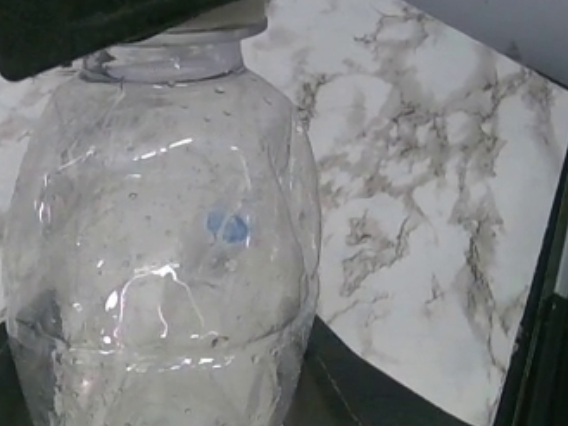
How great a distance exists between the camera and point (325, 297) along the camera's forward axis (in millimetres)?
436

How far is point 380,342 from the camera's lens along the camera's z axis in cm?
43.1

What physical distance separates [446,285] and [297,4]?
0.931 feet

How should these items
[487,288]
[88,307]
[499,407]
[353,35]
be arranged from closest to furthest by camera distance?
[88,307]
[499,407]
[487,288]
[353,35]

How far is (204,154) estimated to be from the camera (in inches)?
4.35

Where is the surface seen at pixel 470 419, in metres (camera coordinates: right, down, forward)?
(0.111, 0.125, 0.420)

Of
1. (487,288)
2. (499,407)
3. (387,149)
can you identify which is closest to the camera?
(499,407)

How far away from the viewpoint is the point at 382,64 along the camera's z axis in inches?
23.33

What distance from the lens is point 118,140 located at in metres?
0.11

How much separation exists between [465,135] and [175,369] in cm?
50.2

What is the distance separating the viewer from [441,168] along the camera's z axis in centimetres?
54.2

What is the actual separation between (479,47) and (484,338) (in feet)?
1.01

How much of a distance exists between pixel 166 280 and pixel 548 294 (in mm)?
446

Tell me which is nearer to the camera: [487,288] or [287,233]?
[287,233]

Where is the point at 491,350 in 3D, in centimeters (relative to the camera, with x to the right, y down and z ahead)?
(13.3, 9.0, 45.6)

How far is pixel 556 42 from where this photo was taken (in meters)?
0.69

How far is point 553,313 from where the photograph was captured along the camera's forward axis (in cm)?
49.1

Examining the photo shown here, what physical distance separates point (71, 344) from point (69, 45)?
0.156 feet

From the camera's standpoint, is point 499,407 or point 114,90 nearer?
point 114,90

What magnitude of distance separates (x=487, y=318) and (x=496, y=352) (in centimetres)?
2.5

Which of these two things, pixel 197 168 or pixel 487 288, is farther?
pixel 487 288

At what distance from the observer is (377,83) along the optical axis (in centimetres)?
57.6

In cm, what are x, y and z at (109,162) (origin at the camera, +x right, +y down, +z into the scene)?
(-2.8, -0.8, 10.7)
